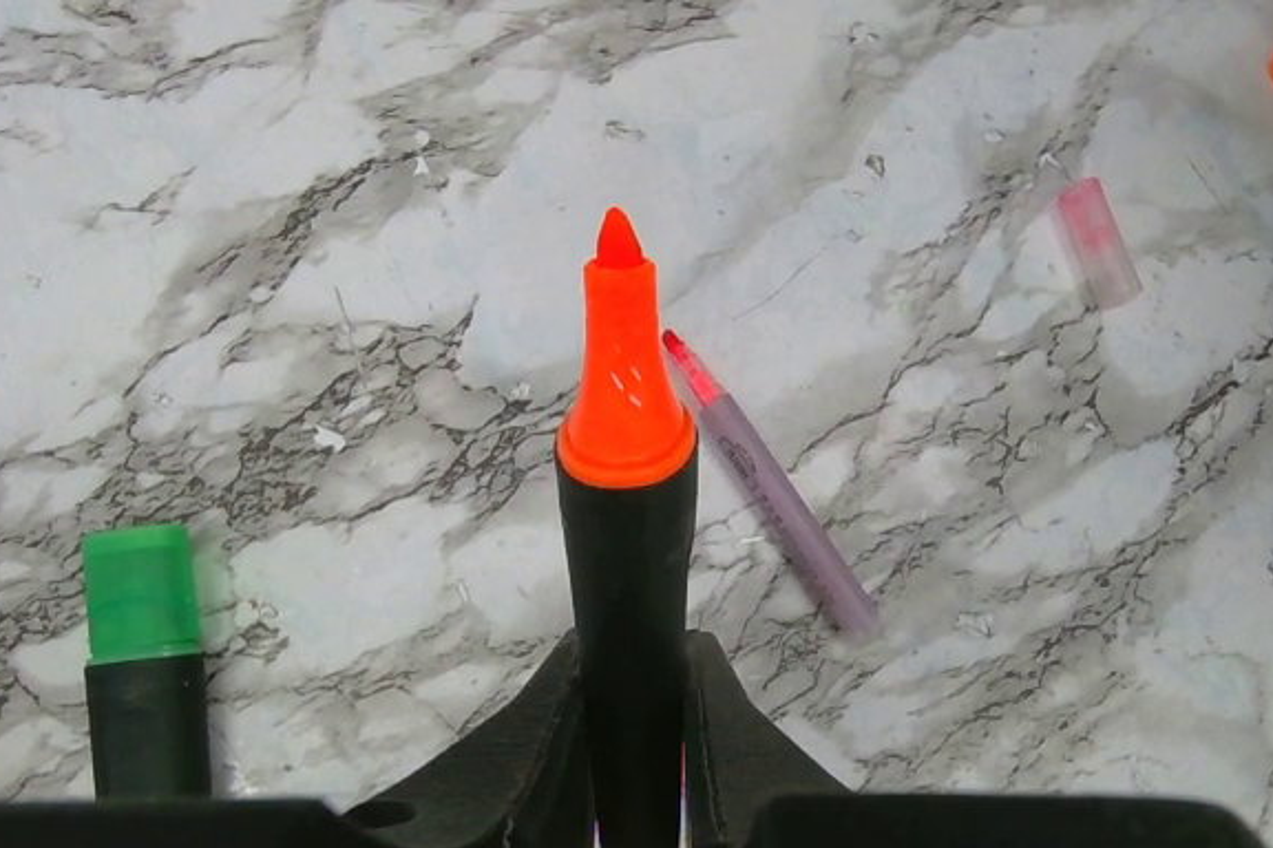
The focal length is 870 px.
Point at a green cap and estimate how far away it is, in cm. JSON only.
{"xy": [142, 617], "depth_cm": 21.8}
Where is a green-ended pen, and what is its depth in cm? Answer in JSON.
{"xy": [149, 718], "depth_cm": 21.5}
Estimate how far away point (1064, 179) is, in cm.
27.8
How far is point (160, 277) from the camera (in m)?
0.245
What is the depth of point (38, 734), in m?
0.226
